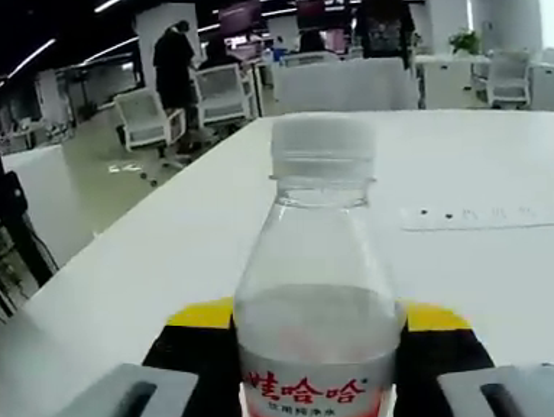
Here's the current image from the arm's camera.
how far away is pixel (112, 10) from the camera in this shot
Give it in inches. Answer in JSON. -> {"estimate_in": 162.5}
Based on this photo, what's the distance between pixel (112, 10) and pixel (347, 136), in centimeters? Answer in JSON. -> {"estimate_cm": 619.1}
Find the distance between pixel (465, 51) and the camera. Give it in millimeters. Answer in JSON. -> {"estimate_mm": 2533}
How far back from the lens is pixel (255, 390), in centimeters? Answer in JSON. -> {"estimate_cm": 8.6}
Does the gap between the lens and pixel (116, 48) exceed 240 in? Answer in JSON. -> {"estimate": false}
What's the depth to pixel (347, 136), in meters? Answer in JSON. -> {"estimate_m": 0.077}
